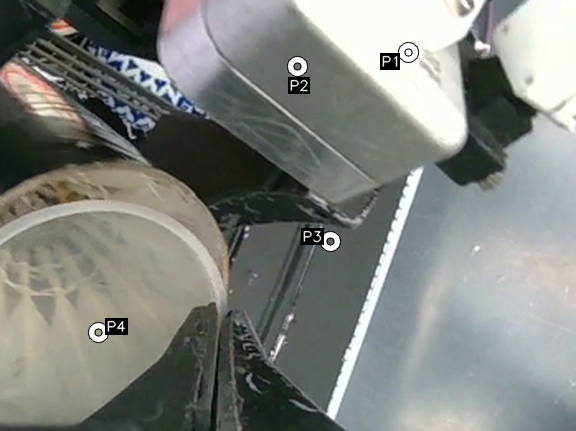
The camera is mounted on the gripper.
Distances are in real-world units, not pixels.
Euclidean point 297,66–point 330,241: 18.6 in
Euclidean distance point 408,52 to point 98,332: 4.2 in
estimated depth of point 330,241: 21.7 in
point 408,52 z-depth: 3.5 in
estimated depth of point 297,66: 3.3 in
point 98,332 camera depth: 6.2 in
